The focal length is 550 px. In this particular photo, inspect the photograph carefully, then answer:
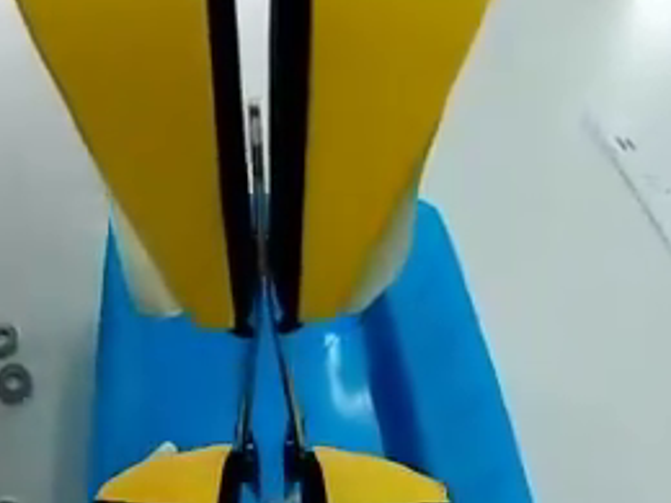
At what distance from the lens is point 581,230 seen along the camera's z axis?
11.95 inches

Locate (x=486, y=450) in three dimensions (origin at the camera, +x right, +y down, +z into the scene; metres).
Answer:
(0.049, 0.063, 0.161)

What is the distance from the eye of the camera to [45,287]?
0.208 metres

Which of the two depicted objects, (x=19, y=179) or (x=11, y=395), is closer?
(x=11, y=395)

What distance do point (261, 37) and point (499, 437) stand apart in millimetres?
315

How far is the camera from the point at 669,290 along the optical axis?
0.944ft

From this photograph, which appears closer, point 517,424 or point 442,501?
point 442,501

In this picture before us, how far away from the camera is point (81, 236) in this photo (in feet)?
0.752

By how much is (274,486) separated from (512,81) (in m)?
0.348

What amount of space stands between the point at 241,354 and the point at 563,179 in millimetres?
239

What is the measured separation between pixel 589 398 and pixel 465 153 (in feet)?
0.543

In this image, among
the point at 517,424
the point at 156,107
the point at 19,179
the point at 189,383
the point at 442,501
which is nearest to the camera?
the point at 156,107

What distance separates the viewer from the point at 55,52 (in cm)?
4.5

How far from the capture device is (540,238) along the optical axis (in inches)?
11.48

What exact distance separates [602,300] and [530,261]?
47 millimetres

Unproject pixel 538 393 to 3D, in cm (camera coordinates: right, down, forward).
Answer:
(9.1, 6.4, 22.7)

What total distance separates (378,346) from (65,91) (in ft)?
0.625

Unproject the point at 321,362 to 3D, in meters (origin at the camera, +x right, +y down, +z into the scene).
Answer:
(-0.005, 0.044, 0.215)

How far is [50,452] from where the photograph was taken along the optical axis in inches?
6.58

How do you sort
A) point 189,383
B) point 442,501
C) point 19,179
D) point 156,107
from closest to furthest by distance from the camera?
point 156,107, point 442,501, point 189,383, point 19,179

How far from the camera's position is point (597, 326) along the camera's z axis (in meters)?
0.259

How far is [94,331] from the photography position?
0.664ft

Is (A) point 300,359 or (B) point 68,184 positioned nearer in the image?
(A) point 300,359
